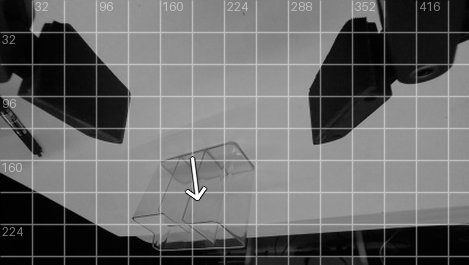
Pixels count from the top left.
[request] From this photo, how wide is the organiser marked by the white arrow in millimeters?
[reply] about 133 millimeters
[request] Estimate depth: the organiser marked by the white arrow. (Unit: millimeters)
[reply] about 252 millimeters
